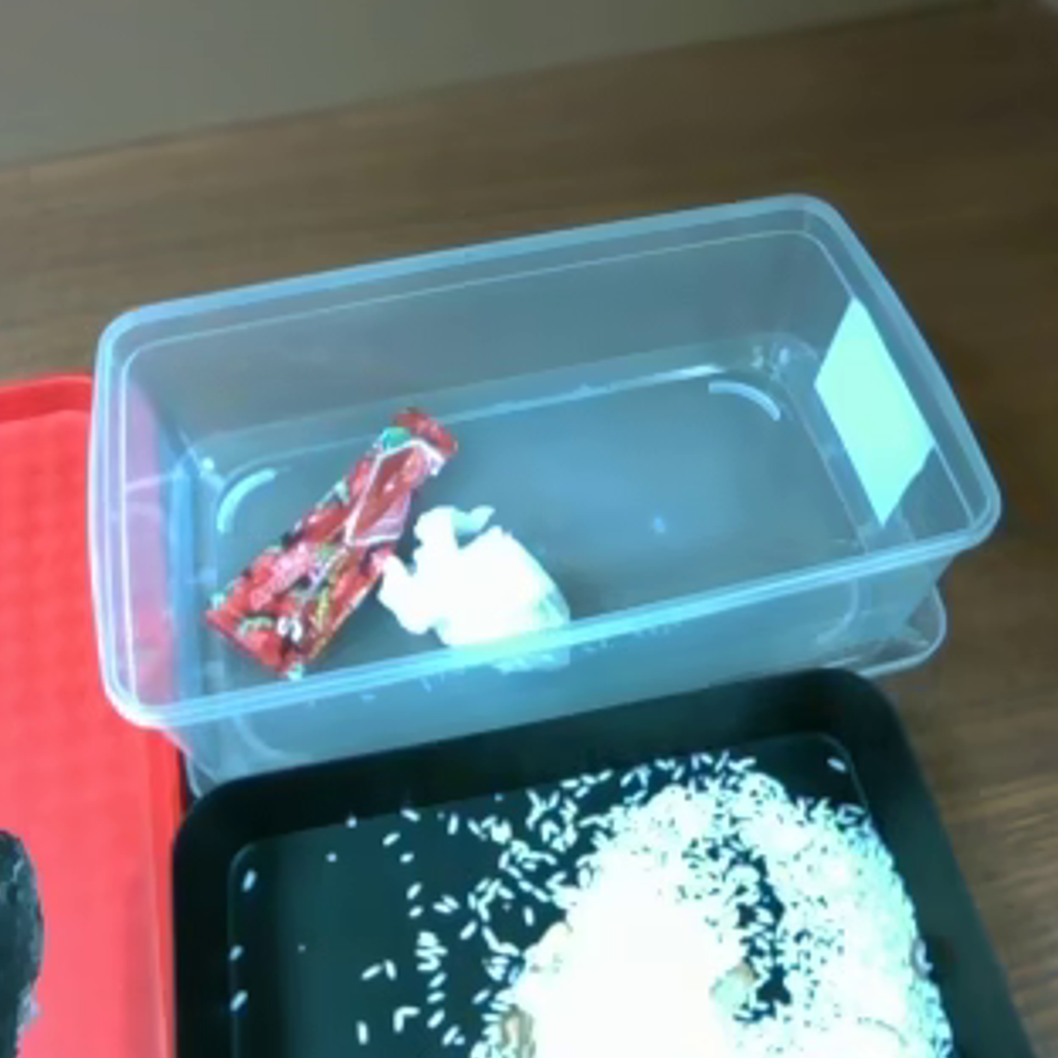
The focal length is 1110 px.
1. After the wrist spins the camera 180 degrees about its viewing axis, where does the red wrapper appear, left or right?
right
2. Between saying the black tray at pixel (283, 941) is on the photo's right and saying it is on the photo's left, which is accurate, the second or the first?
the second
